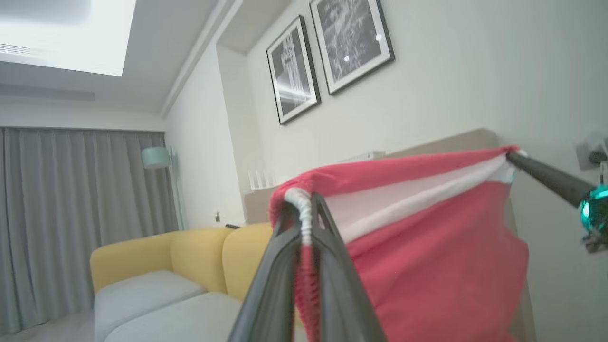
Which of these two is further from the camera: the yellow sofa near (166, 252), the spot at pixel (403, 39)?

the yellow sofa near (166, 252)

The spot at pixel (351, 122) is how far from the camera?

1.38 m

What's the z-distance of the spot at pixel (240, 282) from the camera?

1.23 m

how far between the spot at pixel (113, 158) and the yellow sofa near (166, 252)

1.58 m

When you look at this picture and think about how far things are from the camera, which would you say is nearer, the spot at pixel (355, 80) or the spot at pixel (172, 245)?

the spot at pixel (355, 80)

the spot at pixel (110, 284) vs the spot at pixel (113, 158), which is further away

the spot at pixel (113, 158)

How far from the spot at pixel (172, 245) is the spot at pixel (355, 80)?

2.17 m

